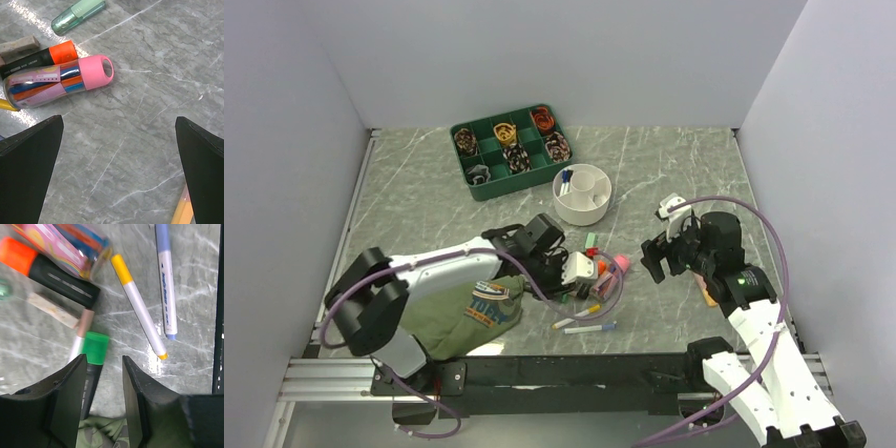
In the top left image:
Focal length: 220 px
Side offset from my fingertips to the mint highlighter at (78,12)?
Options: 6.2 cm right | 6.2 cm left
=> 6.2 cm left
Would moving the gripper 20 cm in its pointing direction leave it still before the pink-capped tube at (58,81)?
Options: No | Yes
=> No
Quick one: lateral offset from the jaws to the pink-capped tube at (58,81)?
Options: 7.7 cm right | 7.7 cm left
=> 7.7 cm left
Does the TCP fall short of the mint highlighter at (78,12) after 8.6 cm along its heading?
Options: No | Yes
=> Yes
